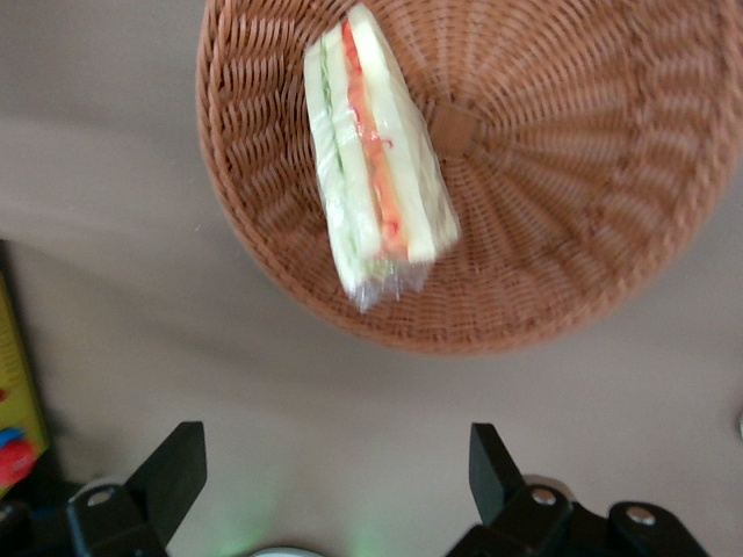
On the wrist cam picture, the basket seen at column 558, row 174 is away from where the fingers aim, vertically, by 10.1 cm up.
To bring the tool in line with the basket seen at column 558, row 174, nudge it right.
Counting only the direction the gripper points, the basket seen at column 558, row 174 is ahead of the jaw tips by 14.4 cm.
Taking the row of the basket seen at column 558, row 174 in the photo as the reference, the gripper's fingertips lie below it.
